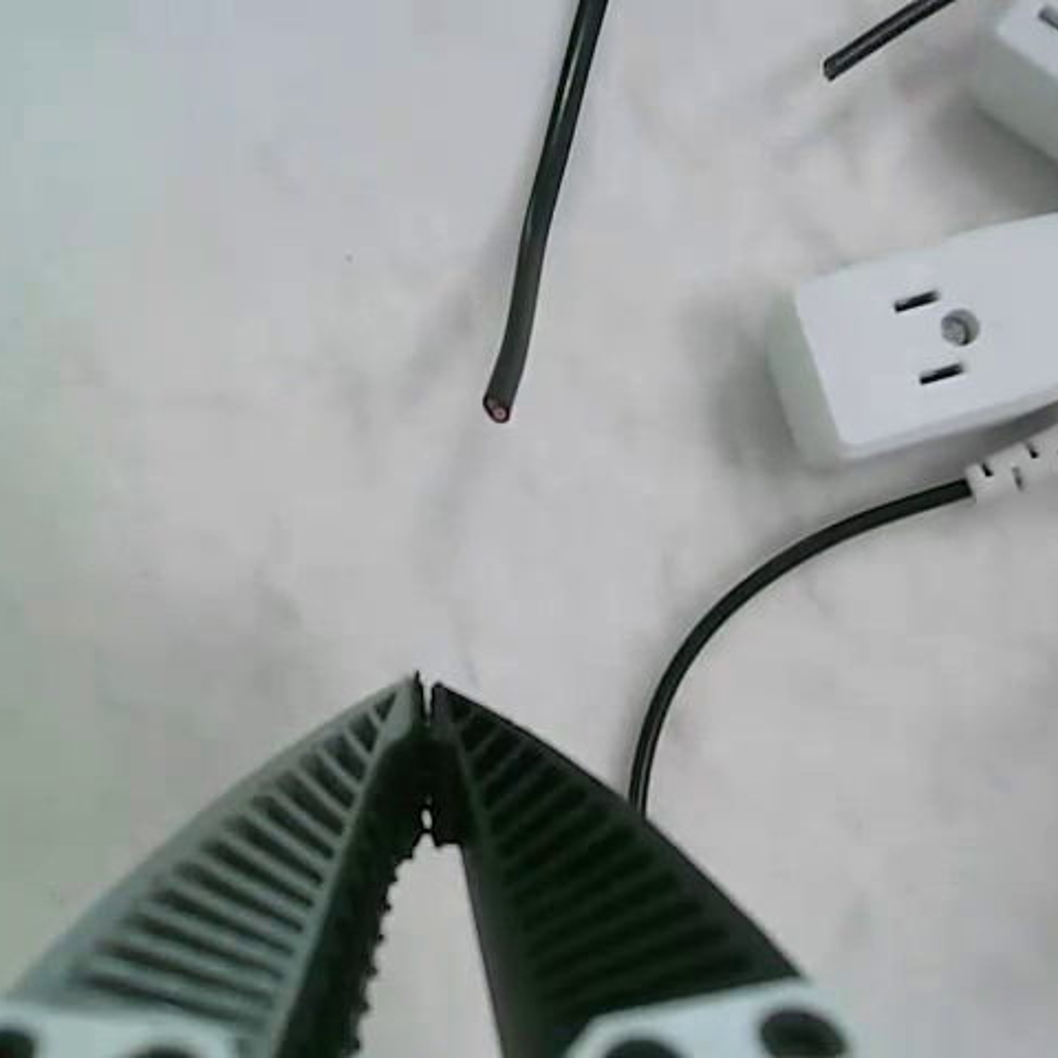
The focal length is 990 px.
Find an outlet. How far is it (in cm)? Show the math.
Pixel: (902, 351)
Opposite edges: (940, 246), (991, 423)
Apparent size = √((991 - 940)² + (423 - 246)²) = 184 px
Real size ≈ 2.9 cm
Depth = focal length · real size / apparent size = 990 · 2.9 / 184 = 15.6 cm
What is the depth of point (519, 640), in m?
0.18
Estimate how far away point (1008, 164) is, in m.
0.17
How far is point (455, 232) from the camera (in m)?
0.19
